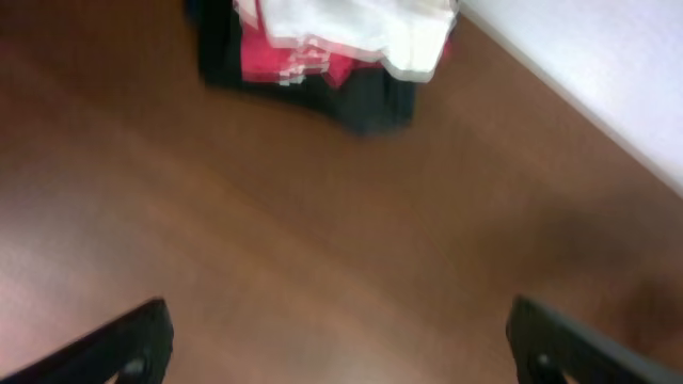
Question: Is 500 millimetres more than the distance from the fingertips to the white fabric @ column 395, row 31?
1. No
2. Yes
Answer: 2.

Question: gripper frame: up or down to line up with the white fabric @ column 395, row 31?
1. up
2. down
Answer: 1.

